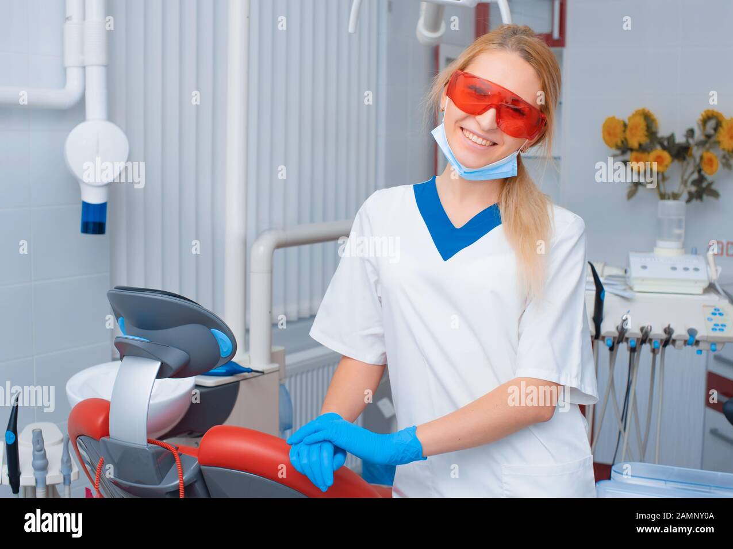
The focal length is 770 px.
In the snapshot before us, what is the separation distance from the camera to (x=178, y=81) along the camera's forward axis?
2.29 m

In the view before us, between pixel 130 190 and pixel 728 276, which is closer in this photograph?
pixel 130 190

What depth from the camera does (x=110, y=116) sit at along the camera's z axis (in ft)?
6.80

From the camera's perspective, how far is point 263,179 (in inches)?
106

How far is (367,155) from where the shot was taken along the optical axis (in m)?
3.23

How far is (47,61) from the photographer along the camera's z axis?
6.30 ft

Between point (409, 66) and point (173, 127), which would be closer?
point (173, 127)

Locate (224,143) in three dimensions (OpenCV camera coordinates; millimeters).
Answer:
(-454, -419, 2478)

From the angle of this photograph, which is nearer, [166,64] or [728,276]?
[166,64]

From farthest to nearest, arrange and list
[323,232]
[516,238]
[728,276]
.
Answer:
[728,276] → [323,232] → [516,238]

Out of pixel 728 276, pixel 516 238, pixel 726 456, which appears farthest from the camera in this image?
pixel 728 276

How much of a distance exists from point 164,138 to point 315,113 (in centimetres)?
77

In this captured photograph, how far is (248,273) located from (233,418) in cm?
82

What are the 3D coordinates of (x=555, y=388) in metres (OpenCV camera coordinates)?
(0.29, 0.18, 1.20)

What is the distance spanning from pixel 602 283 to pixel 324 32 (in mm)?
1402

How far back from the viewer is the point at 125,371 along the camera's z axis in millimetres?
1035

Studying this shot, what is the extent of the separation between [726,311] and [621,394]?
40.1 inches

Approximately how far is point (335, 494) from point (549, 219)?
1.77 feet

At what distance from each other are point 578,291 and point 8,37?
1.46 m

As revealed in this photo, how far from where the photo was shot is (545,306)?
3.94 ft

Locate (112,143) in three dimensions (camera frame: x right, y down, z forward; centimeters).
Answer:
(-63, -32, 192)

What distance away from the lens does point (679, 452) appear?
10.3 feet

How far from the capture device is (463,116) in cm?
125
